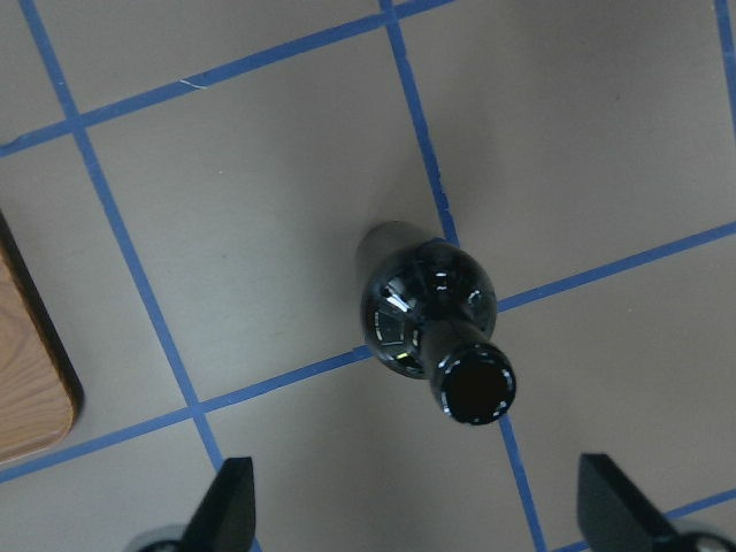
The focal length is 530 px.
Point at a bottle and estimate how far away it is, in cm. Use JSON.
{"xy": [428, 304], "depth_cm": 25.0}
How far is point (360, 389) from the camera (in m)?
0.445
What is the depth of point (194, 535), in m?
0.111
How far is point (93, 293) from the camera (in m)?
0.412
